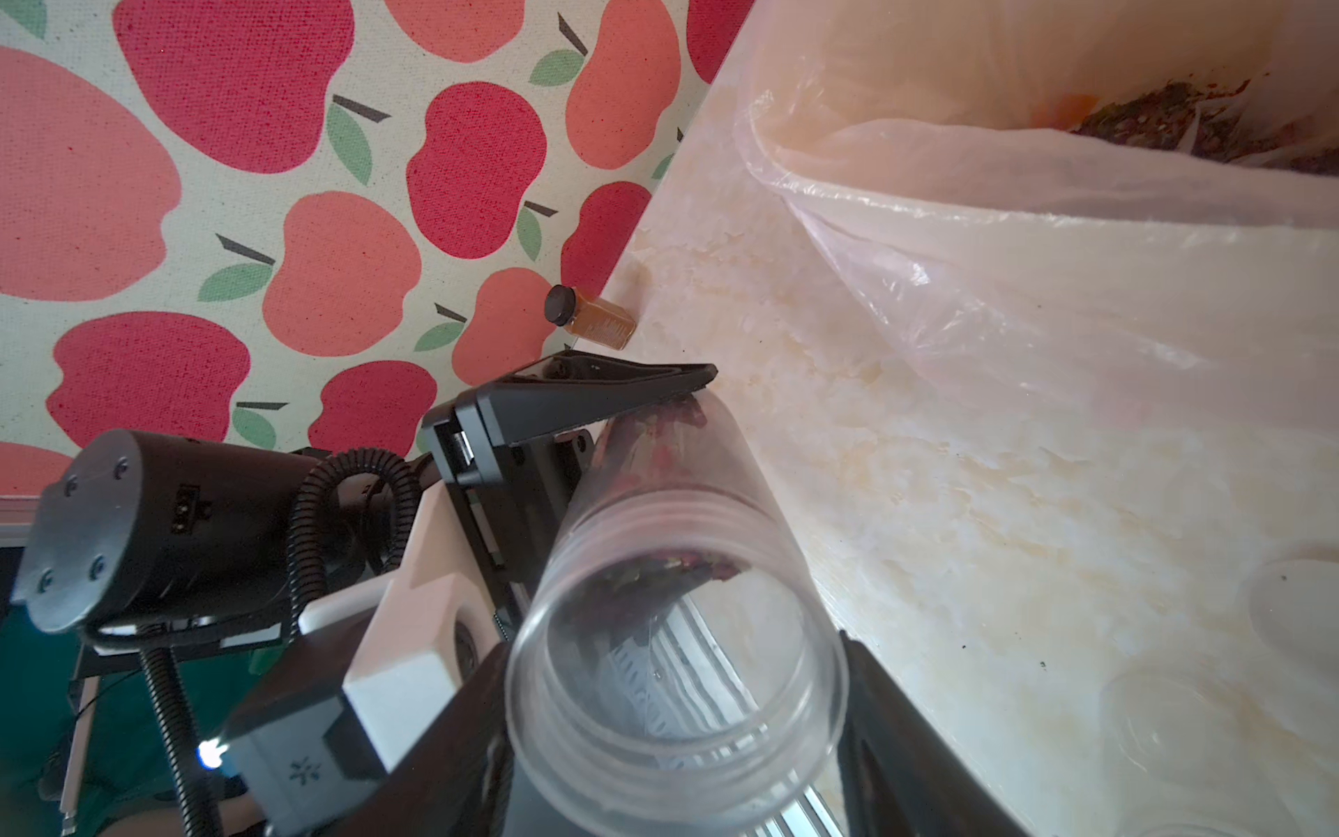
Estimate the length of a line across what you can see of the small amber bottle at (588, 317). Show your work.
Real span ~ 11.4 cm
Edges: (545, 300), (632, 335)
Span in the image = sqrt((632 - 545)**2 + (335 - 300)**2) = 94 px
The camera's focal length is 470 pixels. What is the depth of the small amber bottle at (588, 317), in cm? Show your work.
Distance = focal length * real span / span in the image = 470 * 11.4 / 94 = 57.0 cm
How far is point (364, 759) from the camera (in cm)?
10.4
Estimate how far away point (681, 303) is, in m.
0.551
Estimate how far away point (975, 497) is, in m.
0.335
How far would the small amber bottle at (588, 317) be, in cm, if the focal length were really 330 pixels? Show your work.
Distance = focal length * real span / span in the image = 330 * 11.4 / 94 = 40.0 cm
